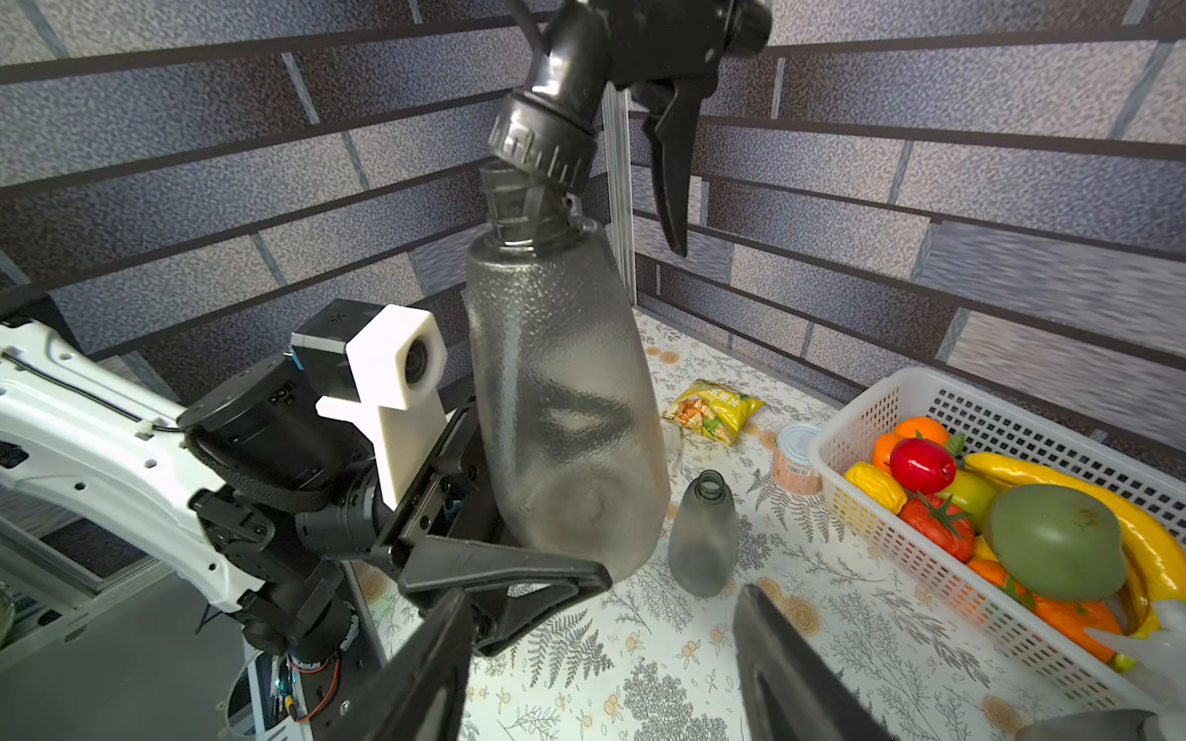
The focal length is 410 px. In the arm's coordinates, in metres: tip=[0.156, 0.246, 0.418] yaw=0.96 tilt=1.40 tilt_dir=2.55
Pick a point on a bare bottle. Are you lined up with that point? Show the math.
Bare bottle: pixel (703, 533)
Going straight down, the gripper lands: below the picture
Offset right in the picture ≈ 0.082 m
Offset up in the picture ≈ 0.215 m
Picture right, in the arm's axes = (cos(yaw), sin(yaw)) = (cos(0.96), sin(0.96)) = (0.574, 0.819)
Picture up, in the arm's axes = (-sin(yaw), cos(yaw)) = (-0.819, 0.574)
Move = offset right × picture right + offset up × picture up = 0.082 × (0.574, 0.819) + 0.215 × (-0.819, 0.574) = (-0.129, 0.191) m
Target = tip + move = (0.156, 0.246) + (-0.129, 0.191) = (0.027, 0.437) m
Distance to move = √((-0.129)² + 0.191²) = 0.230 m
Lined up (within 0.02 m)? 0.230 ≥ 0.02, so no
